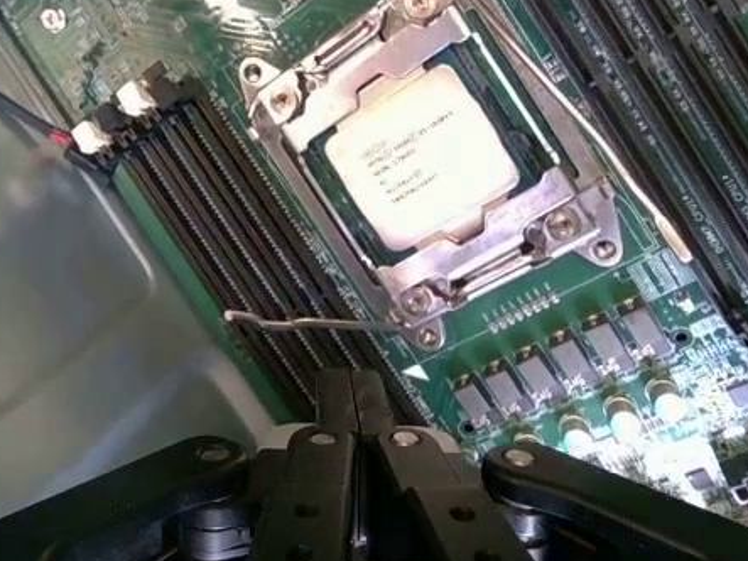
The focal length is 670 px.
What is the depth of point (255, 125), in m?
0.201
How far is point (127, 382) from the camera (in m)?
0.187
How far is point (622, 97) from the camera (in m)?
0.167
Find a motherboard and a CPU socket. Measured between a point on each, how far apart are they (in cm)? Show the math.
Motherboard: pixel (455, 88), depth: about 17.5 cm
CPU socket: pixel (443, 173), depth: about 18.1 cm
Difference across the image: about 2.2 cm
Depth difference = 18.1 - 17.5 = 0.6 cm
Total distance = sqrt(difference across the image^2 + depth difference^2) = sqrt(2.2^2 + 0.6^2) = 2.3 cm
